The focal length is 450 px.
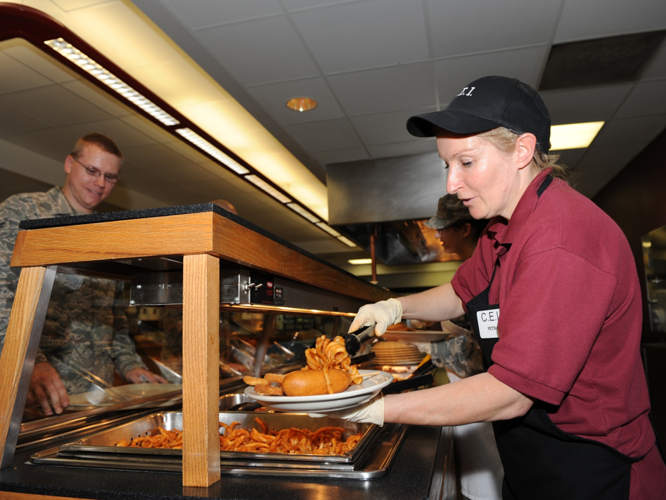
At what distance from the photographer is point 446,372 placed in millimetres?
3416

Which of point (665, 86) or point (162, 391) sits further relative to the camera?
point (665, 86)

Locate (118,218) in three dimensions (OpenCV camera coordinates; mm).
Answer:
(-485, -70, 1036)

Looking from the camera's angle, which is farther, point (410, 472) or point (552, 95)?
point (552, 95)

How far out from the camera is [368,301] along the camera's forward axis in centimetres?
302

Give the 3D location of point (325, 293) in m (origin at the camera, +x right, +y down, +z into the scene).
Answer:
(-0.03, 0.20, 2.07)

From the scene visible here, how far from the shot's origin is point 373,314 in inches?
61.8

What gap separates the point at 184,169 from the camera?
242 inches

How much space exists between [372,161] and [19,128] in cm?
378

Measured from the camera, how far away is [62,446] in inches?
47.8

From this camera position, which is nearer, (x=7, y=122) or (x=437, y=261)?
(x=7, y=122)

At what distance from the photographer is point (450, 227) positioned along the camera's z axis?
258 centimetres

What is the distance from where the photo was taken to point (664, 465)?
119cm

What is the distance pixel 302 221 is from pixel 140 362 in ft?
22.4

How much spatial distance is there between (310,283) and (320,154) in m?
3.70

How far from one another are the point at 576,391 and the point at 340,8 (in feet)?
8.41

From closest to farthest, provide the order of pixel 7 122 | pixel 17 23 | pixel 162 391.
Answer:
pixel 162 391
pixel 17 23
pixel 7 122

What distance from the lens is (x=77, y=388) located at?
1804mm

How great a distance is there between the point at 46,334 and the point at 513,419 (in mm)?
1651

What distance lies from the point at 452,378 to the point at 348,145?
2.92 meters

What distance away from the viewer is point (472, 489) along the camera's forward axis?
2.26m

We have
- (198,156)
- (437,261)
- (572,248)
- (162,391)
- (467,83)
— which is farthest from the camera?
(437,261)

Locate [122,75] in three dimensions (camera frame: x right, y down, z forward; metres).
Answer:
(-1.62, -1.34, 3.52)
